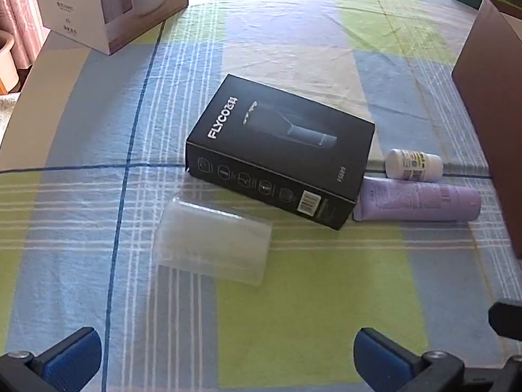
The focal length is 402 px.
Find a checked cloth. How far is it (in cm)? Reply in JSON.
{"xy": [290, 317], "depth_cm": 25.8}
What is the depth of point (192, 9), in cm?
43.1
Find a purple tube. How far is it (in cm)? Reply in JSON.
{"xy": [419, 200], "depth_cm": 28.9}
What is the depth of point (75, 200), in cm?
29.7
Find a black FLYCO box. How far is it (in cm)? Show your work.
Location: (280, 151)
Endpoints: (199, 118), (363, 179)
Size in the image = sqrt((363 - 199)**2 + (179 - 118)**2) = 175 px
Physical size ~ 12.4 cm
Distance = focal length * physical size / size in the image = 402 * 12.4 / 175 = 28.5 cm
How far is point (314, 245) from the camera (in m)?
0.286
